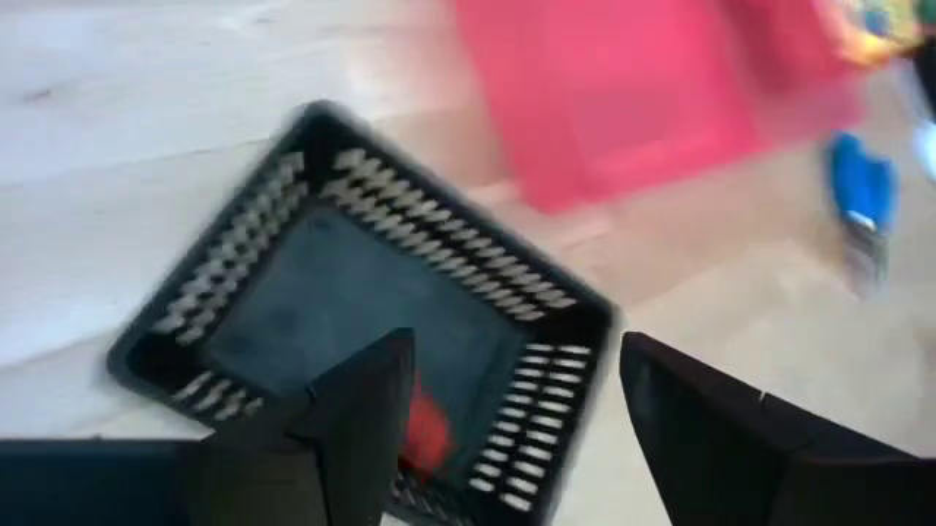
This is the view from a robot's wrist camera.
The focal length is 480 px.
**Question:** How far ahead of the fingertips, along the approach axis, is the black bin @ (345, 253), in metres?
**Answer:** 0.112 m

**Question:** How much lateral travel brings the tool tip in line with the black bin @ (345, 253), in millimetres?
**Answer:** 69 mm to the left

